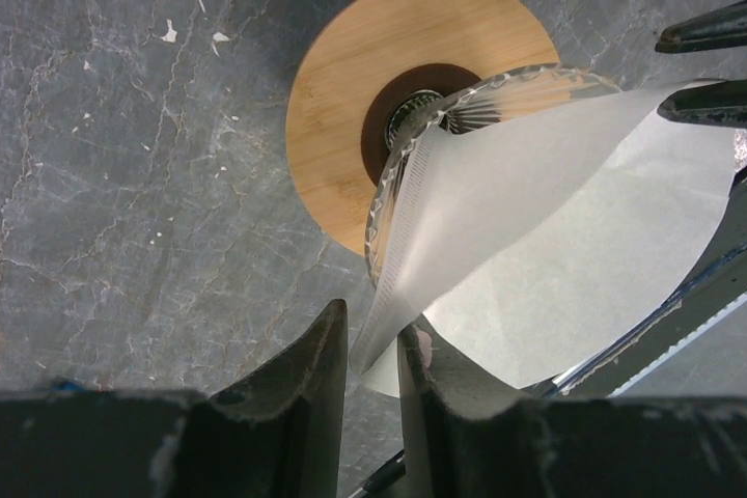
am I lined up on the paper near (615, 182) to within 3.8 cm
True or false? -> false
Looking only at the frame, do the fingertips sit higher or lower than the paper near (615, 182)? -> lower
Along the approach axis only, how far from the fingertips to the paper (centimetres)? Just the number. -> 2.4
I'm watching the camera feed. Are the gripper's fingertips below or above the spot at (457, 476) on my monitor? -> above
